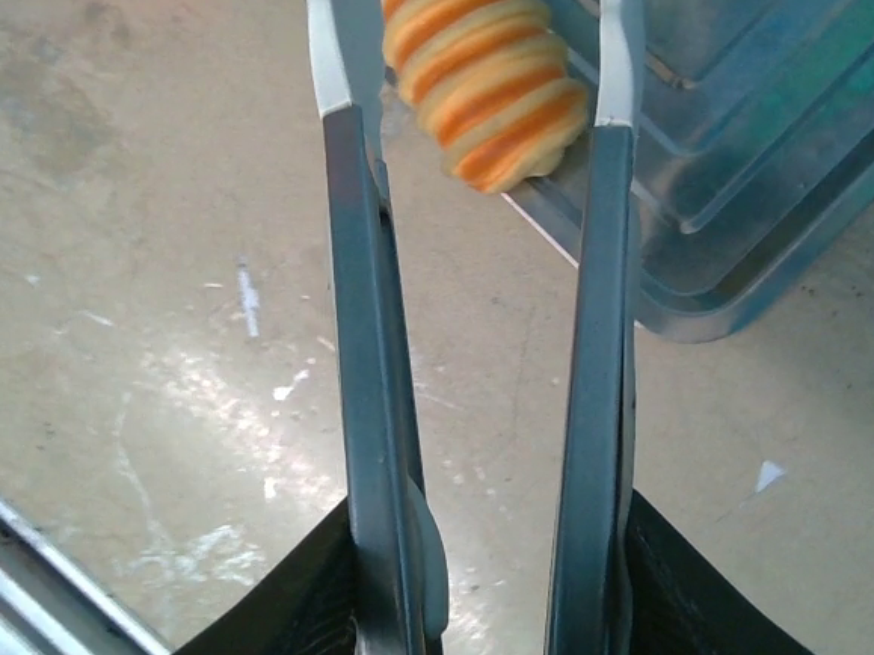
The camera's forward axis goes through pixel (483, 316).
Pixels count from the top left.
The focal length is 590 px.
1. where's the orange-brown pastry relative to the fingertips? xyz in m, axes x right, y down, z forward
-0.006, -0.129, 0.117
